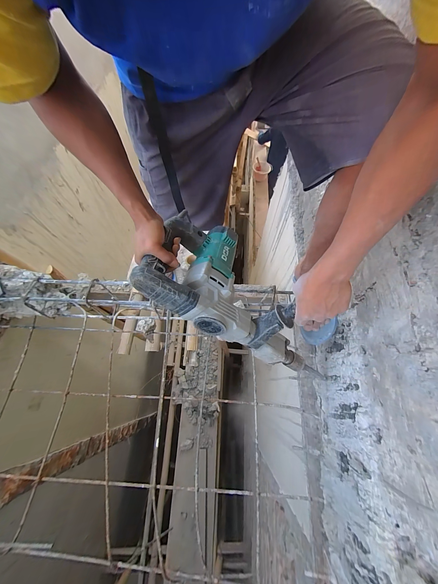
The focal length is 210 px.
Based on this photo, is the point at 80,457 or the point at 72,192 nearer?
the point at 72,192

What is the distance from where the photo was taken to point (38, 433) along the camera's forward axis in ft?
3.944

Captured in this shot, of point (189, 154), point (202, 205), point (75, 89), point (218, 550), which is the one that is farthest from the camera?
point (218, 550)

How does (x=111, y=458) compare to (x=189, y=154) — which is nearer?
(x=189, y=154)

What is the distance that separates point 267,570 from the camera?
4.241ft

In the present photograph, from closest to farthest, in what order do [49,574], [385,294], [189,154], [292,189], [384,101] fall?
1. [384,101]
2. [385,294]
3. [189,154]
4. [292,189]
5. [49,574]

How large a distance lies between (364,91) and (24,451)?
184.6 cm

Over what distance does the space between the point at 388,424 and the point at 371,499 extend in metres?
0.174

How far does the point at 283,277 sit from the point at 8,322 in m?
1.344

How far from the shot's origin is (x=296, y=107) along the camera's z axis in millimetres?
338

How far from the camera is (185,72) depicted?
255mm

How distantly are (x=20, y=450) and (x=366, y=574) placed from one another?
1511mm

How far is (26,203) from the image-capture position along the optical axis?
39.70 inches

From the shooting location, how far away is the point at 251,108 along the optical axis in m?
0.387

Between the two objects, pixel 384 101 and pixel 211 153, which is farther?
pixel 211 153

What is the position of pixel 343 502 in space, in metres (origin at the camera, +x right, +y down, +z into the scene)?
(0.283, 0.476, 0.473)

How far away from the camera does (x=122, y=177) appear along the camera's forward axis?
0.348 meters

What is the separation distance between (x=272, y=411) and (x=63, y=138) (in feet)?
4.419

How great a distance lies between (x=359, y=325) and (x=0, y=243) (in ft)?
4.405

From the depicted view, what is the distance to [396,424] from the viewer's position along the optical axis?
0.344 meters

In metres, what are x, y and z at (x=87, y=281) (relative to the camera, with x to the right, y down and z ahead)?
(-0.741, -0.061, 1.173)

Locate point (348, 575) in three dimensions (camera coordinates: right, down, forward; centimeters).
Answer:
(26.9, 58.9, 43.3)

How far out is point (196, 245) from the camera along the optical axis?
0.481m
